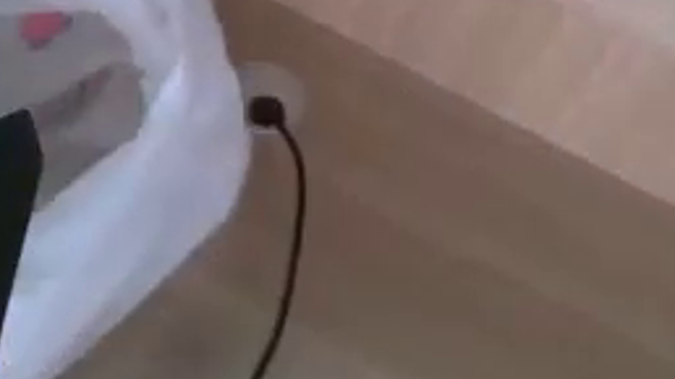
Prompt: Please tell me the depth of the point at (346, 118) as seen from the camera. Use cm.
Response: Maybe 56.2 centimeters.

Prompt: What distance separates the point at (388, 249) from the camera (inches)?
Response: 20.5 inches from the camera.

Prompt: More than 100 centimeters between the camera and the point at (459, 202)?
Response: No

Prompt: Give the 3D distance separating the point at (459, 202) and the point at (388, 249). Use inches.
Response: Somewhere around 2.5 inches.

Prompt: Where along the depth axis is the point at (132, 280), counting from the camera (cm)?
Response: Roughly 39.4 centimeters.

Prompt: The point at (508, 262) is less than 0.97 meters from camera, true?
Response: Yes

